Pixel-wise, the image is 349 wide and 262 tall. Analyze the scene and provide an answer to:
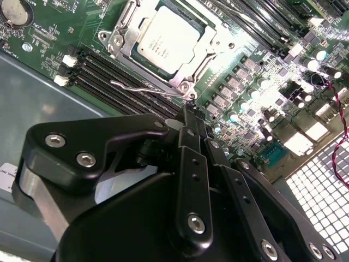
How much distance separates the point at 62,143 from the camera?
2.82 inches

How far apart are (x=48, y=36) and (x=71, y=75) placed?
0.126 feet

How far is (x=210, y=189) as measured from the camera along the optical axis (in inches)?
3.64

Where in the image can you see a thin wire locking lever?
(140, 89)

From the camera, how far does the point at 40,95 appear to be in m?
0.20

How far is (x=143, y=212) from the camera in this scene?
0.223 ft

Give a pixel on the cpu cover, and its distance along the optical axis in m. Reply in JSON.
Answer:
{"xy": [204, 51], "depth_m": 0.181}

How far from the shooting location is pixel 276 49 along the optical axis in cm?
17.9

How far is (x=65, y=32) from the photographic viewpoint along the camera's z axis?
0.18m

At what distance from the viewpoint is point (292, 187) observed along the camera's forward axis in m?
0.20

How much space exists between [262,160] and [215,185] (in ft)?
0.53

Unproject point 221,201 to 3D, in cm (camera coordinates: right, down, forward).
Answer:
(1.9, 2.9, 8.8)

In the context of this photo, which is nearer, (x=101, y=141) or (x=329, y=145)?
(x=101, y=141)

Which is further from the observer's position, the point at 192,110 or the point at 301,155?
the point at 301,155

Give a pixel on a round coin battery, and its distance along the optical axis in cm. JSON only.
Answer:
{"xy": [14, 10], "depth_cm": 17.0}

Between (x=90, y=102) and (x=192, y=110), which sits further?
(x=90, y=102)

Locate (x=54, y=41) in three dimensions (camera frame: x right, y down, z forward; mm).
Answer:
(-104, -77, 186)

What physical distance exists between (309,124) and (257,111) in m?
0.05

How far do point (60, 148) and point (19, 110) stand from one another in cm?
18.6

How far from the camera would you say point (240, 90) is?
204mm
